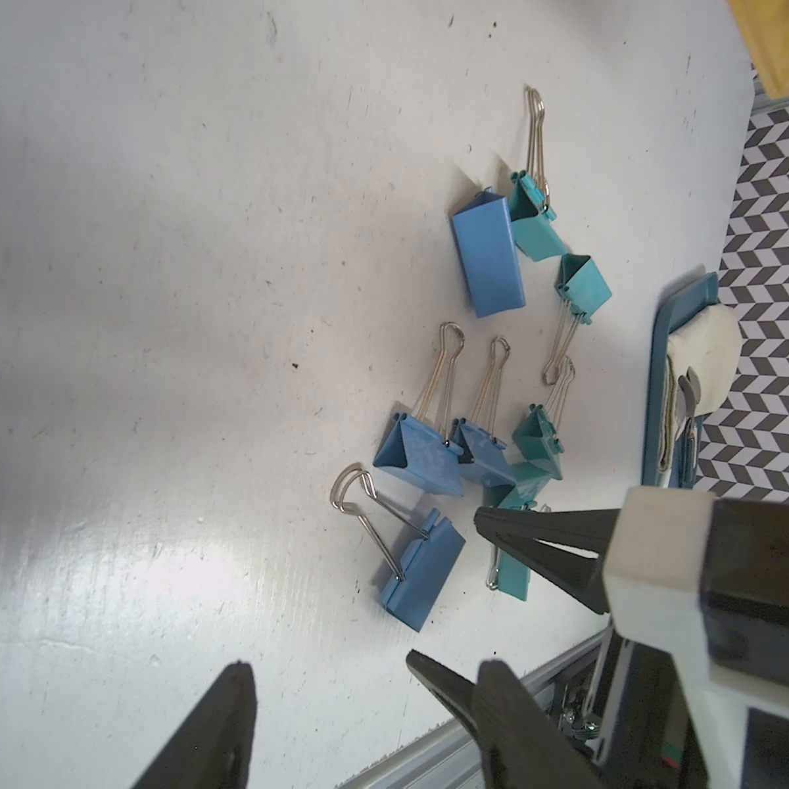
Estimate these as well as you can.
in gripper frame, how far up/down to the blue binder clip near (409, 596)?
Down: 8.6 centimeters.
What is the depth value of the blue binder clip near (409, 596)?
22.4 centimeters.
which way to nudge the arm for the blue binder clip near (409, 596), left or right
Right.
